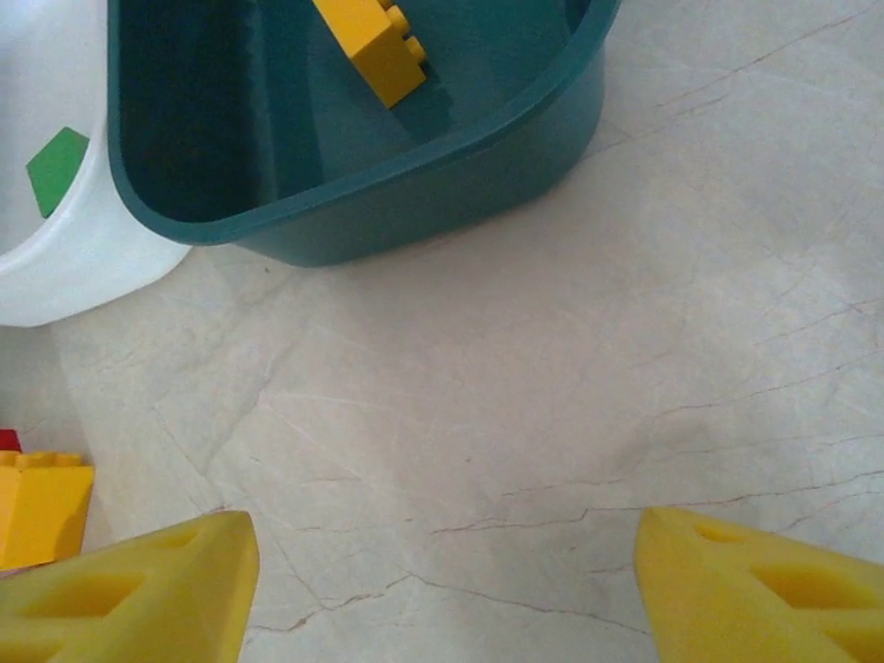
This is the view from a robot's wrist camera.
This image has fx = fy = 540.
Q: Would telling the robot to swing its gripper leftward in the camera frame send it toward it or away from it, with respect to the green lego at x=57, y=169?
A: toward it
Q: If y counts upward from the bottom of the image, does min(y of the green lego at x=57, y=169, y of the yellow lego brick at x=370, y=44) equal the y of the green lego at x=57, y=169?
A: yes
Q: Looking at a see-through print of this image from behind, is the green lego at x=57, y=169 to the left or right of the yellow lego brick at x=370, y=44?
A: right
